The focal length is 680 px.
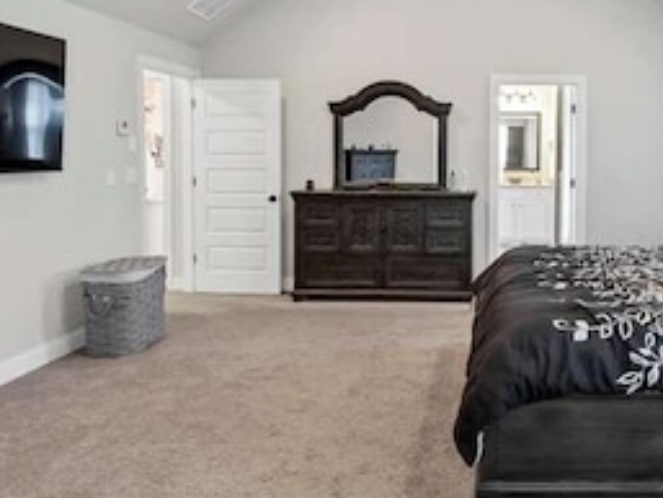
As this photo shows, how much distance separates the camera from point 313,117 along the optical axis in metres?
6.67

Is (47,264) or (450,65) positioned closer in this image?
(47,264)

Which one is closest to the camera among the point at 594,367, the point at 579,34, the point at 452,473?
the point at 594,367

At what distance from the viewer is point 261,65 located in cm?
670

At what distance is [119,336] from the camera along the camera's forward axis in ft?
16.4

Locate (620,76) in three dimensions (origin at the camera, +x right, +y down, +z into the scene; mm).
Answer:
(2766, -1648, 5919)

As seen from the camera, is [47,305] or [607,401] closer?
[607,401]

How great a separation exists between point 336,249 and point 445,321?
1392 mm

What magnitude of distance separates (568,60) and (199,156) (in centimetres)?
362

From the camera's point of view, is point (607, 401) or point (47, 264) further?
point (47, 264)

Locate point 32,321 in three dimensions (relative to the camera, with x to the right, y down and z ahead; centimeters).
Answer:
(-173, 39, 488)

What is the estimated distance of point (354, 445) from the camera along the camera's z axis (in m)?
3.30

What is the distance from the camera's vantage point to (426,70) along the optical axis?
6.34m

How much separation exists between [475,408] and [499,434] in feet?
0.51

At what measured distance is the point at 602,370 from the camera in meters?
2.41

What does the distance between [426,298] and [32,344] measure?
2.92 m

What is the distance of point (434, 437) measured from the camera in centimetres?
329

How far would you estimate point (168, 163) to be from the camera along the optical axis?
6.98 metres

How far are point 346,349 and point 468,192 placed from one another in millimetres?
1992

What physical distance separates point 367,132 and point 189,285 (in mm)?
2219

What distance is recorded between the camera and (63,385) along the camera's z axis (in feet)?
14.8

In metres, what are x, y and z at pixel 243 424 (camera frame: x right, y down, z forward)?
(-0.36, 0.83, 3.67)

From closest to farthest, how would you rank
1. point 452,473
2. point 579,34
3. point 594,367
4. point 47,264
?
point 594,367 < point 452,473 < point 47,264 < point 579,34
